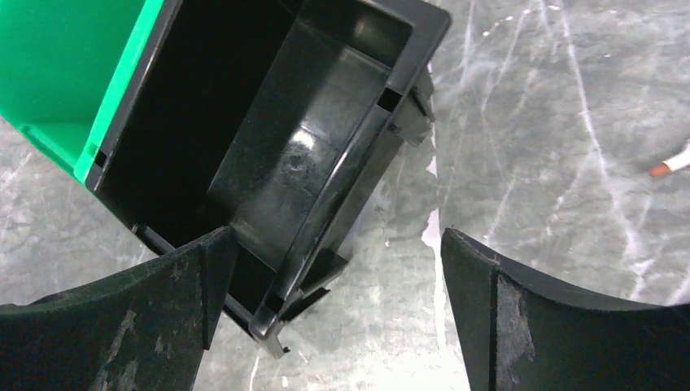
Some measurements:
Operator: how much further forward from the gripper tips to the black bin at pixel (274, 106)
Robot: 0.107 m forward.
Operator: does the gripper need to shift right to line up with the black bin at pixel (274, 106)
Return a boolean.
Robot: False
